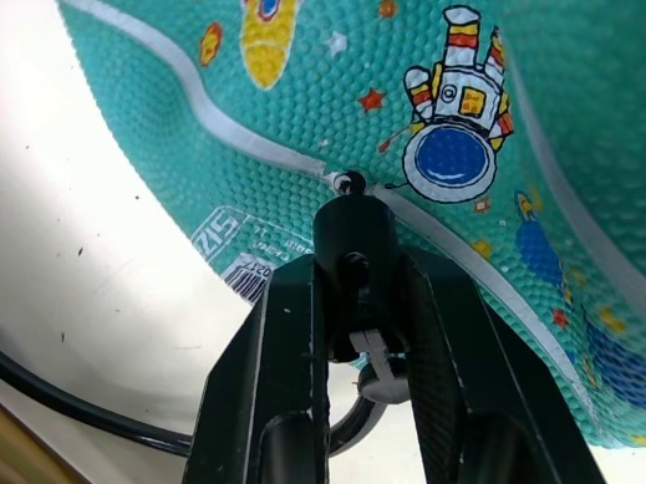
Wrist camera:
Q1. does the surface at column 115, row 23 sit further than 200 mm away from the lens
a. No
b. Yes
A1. a

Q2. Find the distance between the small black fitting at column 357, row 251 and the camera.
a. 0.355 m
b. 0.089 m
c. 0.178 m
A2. b

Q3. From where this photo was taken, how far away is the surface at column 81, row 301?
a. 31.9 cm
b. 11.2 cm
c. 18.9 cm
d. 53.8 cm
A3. c

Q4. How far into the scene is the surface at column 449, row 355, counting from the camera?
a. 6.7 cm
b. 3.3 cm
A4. a

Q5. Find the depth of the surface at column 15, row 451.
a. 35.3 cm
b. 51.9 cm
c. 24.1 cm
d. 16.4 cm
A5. d

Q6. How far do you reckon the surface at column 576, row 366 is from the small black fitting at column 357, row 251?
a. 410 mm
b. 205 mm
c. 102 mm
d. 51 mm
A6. d

